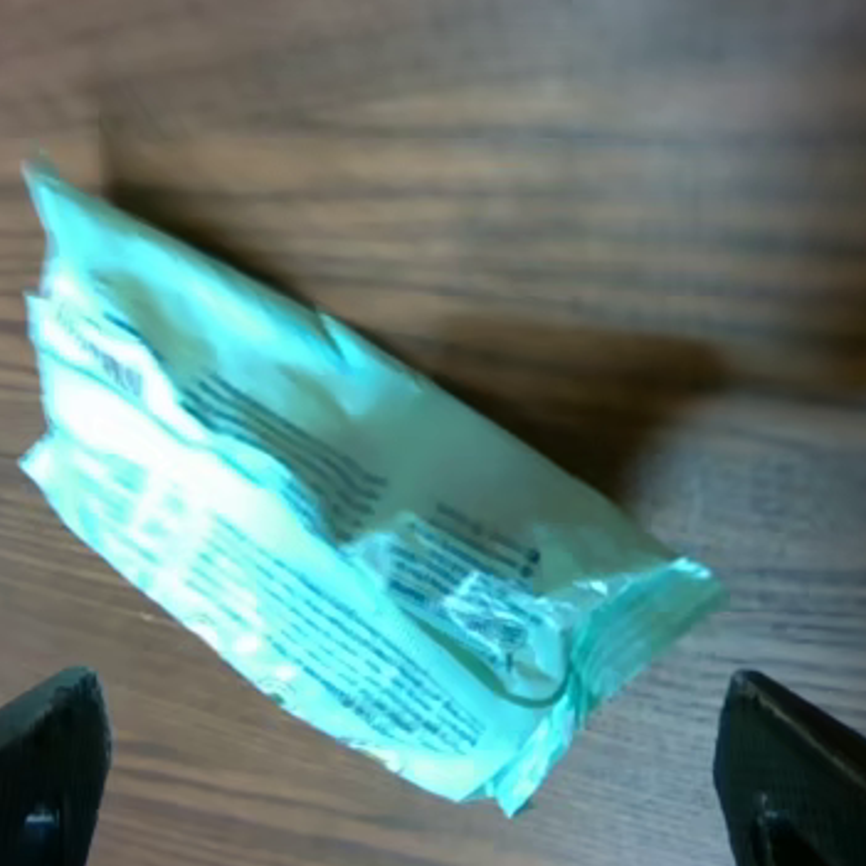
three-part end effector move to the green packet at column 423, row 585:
Right: 0cm, up: 0cm, forward: 2cm
